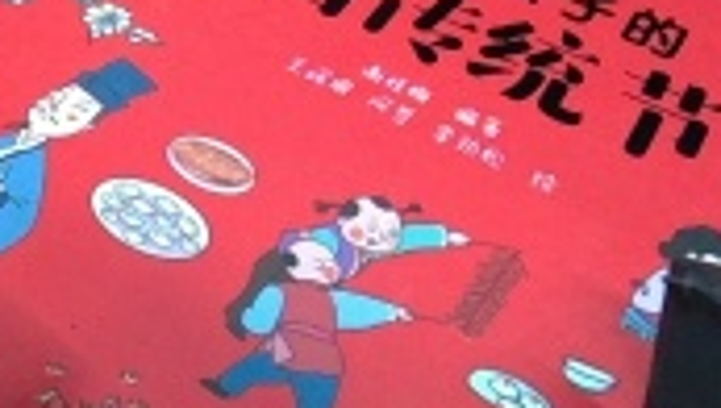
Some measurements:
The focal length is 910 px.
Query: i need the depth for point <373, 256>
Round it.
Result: 0.12 meters.
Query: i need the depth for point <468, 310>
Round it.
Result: 0.11 meters.
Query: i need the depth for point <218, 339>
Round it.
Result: 0.11 meters.
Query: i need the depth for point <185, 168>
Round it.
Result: 0.12 meters.
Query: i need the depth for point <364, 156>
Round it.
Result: 0.13 meters.
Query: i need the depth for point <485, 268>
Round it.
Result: 0.12 meters.
